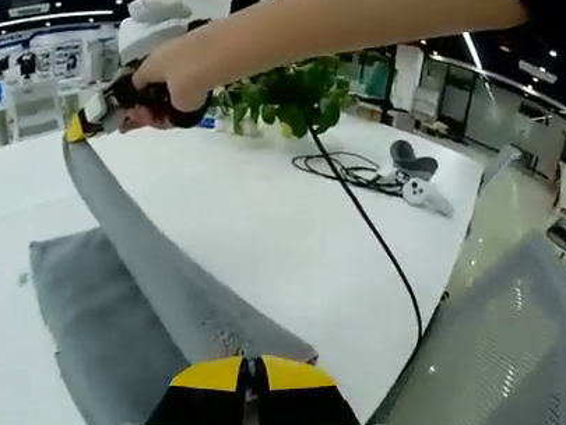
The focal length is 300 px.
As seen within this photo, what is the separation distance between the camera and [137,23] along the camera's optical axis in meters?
0.218

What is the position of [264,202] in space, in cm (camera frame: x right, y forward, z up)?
(-3.4, 54.5, 1.9)

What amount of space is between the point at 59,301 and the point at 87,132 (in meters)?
0.192

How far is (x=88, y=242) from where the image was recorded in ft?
1.160

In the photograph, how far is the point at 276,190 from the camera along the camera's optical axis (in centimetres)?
59.8

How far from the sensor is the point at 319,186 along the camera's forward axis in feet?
2.151

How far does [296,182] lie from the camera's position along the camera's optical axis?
0.656m

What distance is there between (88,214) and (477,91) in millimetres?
6856

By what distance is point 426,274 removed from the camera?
418 millimetres

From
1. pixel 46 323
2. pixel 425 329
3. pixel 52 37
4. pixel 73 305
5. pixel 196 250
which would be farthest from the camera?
pixel 52 37

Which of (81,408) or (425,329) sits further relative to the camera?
(425,329)

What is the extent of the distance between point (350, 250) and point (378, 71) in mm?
1675

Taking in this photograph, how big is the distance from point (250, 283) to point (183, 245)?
0.373ft

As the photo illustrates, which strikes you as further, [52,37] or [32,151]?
[52,37]

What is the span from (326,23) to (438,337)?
0.344 meters

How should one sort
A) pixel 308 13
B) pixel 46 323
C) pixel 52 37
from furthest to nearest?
pixel 52 37 → pixel 46 323 → pixel 308 13

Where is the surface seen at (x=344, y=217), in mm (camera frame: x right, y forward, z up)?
(114, 541, -9)

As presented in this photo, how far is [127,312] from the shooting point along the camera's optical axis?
0.880ft

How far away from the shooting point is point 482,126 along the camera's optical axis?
5.067 m

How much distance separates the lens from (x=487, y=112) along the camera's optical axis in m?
4.925

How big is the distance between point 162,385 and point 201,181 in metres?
0.440

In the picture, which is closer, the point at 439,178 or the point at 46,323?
the point at 46,323

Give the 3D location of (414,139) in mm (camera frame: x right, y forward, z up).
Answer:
(764, 1566, 427)
